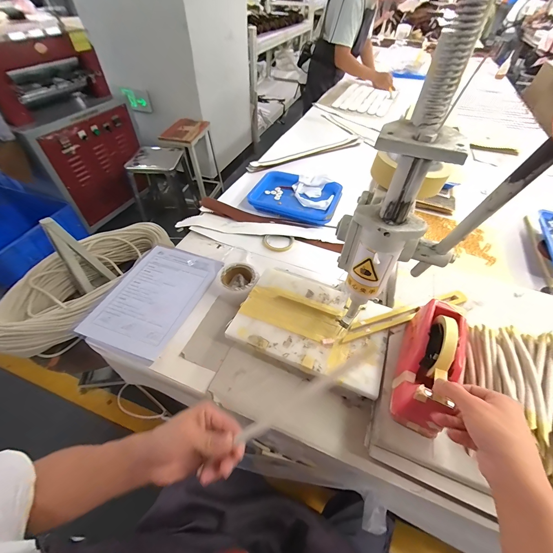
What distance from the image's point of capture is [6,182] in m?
1.368

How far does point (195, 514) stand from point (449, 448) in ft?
1.533

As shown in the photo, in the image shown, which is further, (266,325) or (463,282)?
(463,282)

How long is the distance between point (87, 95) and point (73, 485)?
1732mm

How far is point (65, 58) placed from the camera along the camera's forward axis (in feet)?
4.211

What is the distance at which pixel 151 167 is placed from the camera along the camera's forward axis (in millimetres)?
1402

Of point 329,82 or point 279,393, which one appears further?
point 329,82

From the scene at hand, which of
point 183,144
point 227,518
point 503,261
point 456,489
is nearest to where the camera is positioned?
point 456,489

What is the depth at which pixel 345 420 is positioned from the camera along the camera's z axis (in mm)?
479

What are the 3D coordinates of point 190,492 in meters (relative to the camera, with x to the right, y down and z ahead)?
(-0.171, 0.428, 0.530)

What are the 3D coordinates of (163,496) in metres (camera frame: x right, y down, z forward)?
(-0.224, 0.437, 0.530)

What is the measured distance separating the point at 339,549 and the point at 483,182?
1.192 m

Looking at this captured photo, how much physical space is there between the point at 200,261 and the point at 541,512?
0.695m

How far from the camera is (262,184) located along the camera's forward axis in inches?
35.88

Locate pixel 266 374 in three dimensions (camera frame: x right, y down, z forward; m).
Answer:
(-0.020, 0.194, 0.526)

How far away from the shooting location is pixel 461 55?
214 mm

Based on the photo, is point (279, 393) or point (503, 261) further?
point (503, 261)

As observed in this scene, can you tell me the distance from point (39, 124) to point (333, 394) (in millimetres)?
1641

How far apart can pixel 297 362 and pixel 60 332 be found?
760 mm

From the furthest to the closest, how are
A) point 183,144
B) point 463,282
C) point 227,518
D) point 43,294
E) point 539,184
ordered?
1. point 183,144
2. point 539,184
3. point 43,294
4. point 463,282
5. point 227,518

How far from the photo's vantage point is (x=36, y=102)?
46.24 inches

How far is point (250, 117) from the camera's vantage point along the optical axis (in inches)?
84.01

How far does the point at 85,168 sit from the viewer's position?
4.774 ft
